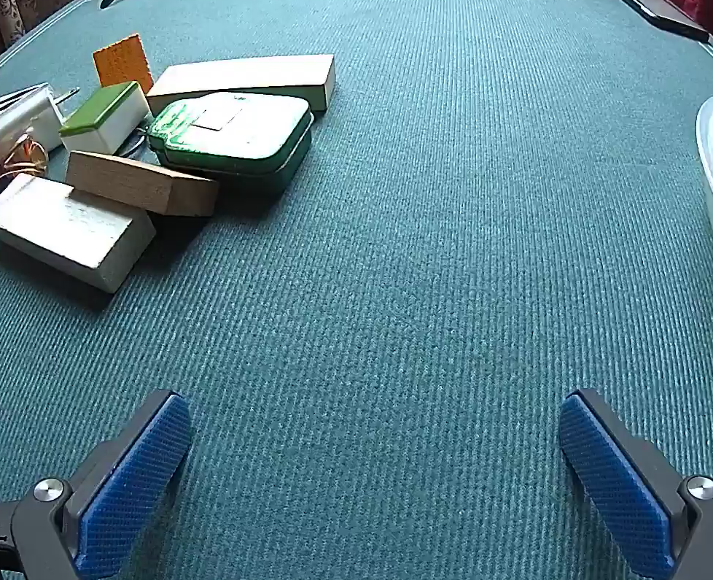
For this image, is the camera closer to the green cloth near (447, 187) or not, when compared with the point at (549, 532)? nope
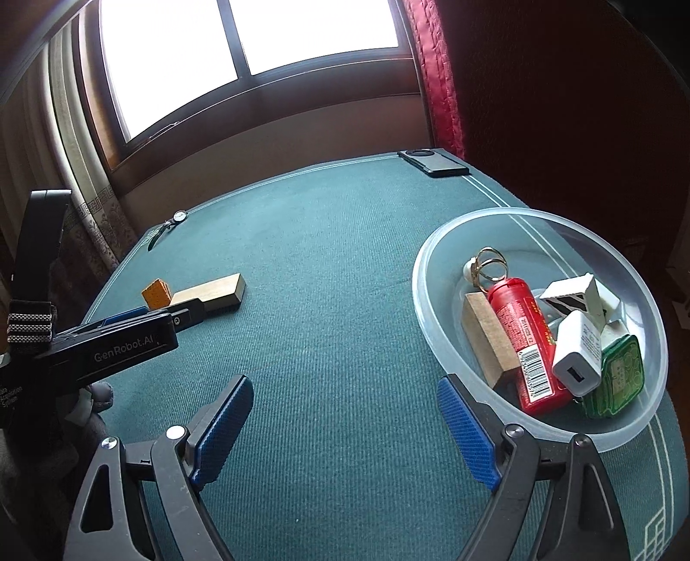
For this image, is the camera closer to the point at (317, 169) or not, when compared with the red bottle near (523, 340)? nope
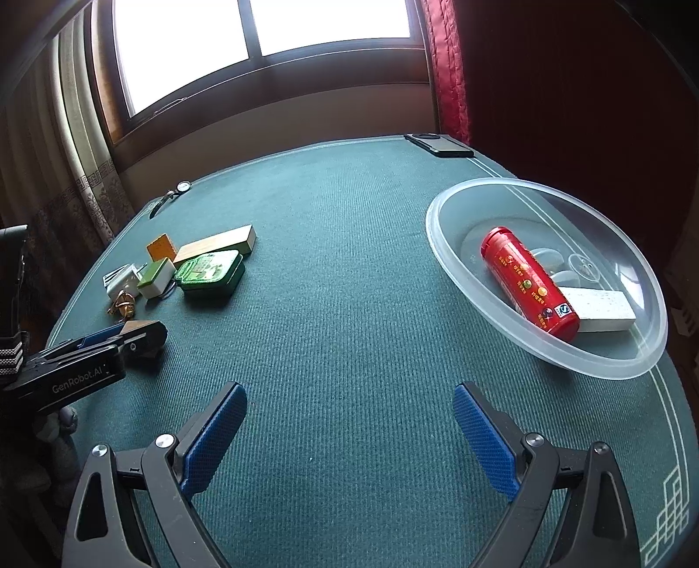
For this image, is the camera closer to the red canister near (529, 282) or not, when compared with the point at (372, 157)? yep
